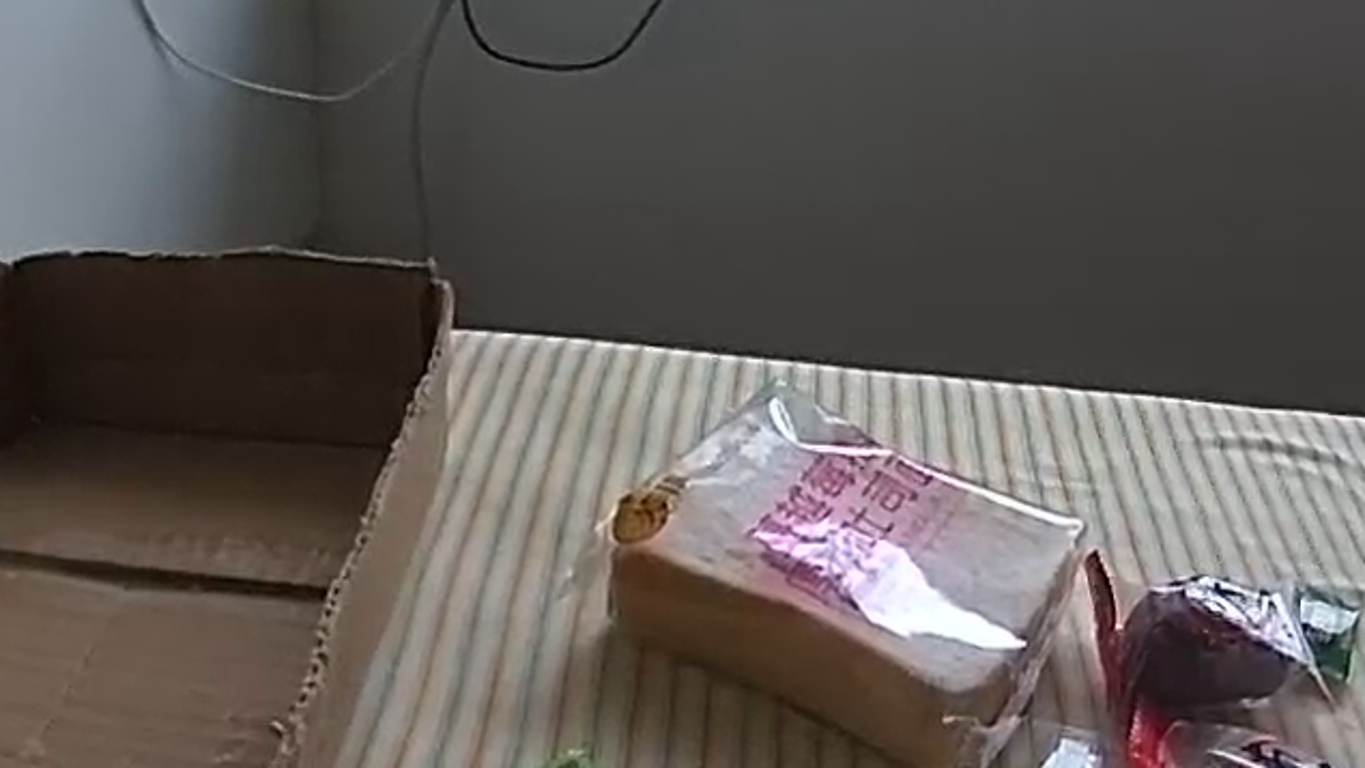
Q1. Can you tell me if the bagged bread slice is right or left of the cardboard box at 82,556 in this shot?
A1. Right

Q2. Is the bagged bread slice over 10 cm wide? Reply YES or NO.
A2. NO

